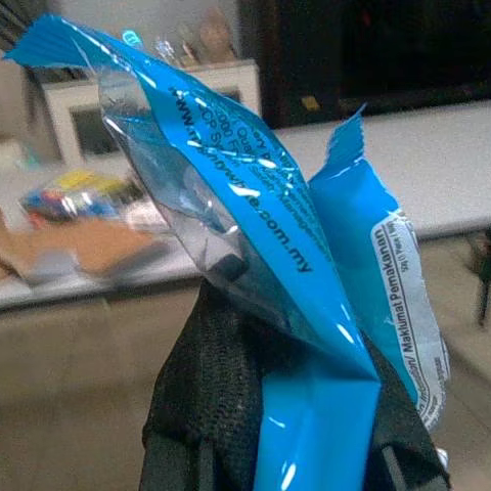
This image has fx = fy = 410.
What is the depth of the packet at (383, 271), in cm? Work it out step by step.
Physical size: about 8.1 cm
Endpoints: (334, 132), (436, 422)
Size in pixels = sqrt((436 - 334)^2 + (422 - 132)^2) = 307 px
Distance from the camera = focal length * physical size / size in pixels = 410 * 8.1 / 307 = 10.8 cm
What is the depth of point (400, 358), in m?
0.103
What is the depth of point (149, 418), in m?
0.062
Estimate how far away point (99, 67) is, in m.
0.067
